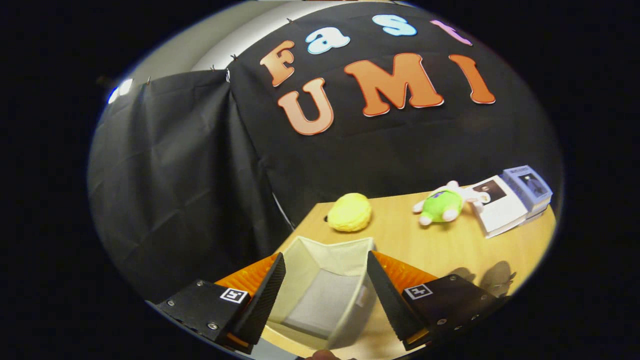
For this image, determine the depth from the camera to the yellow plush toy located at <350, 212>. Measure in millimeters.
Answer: 520 mm.
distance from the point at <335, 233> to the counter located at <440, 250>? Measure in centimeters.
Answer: 37.9 cm.
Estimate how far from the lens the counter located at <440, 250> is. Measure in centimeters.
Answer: 31.8 cm.
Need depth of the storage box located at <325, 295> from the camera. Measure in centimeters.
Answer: 31.9 cm.
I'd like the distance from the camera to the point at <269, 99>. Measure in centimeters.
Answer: 79.5 cm.
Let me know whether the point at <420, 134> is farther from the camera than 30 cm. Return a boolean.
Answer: True
